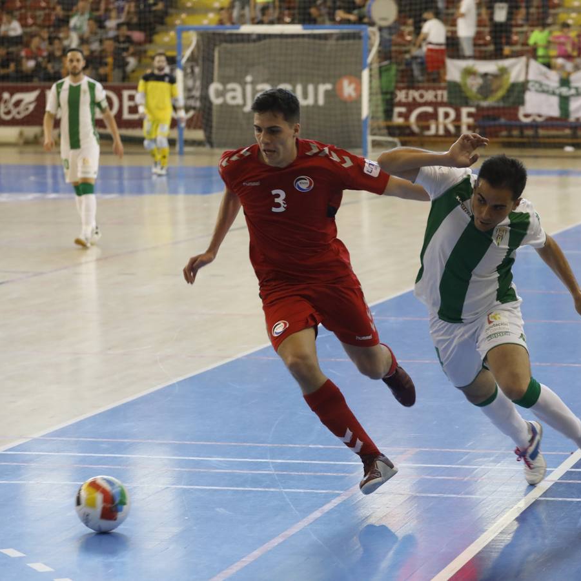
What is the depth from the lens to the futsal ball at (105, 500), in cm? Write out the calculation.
Edge pixels: (102, 475), (102, 533)
Physical size parallel to the image plane: about 24.3 cm
Size in pixels = 533 - 475 = 58 px
Focal length: about 1220 px
Distance = focal length * physical size / size in pixels = 1220 * 24.3 / 58 = 511.1 cm
